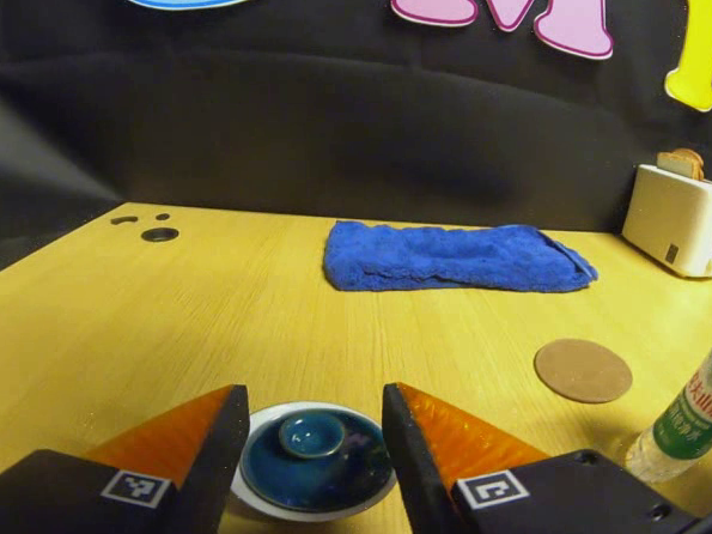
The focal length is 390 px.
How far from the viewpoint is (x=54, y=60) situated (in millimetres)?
359

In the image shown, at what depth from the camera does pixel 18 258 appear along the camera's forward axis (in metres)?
0.508

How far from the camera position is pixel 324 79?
43.6cm

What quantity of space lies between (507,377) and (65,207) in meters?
0.709

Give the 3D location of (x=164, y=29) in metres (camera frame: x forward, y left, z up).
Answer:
(0.365, 0.246, 0.352)

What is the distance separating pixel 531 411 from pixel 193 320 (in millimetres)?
296

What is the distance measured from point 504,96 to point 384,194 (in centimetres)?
24.1

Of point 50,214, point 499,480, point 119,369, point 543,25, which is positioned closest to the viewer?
point 499,480

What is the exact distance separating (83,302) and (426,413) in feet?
1.157

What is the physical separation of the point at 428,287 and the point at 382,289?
0.053m

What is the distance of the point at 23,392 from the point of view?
0.617ft

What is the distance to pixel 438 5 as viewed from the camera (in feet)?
1.209

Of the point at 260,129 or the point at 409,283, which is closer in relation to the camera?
the point at 409,283

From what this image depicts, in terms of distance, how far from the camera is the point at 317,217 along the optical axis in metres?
0.578

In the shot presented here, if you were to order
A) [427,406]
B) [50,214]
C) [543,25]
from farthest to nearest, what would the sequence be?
[50,214], [543,25], [427,406]

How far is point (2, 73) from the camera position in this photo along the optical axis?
13.59 inches

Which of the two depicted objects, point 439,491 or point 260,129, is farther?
point 260,129

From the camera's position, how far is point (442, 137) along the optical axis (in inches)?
19.57

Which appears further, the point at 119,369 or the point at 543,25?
the point at 543,25

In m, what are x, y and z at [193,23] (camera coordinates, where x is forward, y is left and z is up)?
(0.366, 0.203, 0.353)

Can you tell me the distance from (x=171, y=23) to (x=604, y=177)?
72.7 centimetres

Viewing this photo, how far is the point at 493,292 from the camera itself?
1.358 ft

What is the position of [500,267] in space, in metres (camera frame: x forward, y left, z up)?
(0.436, -0.173, -0.005)
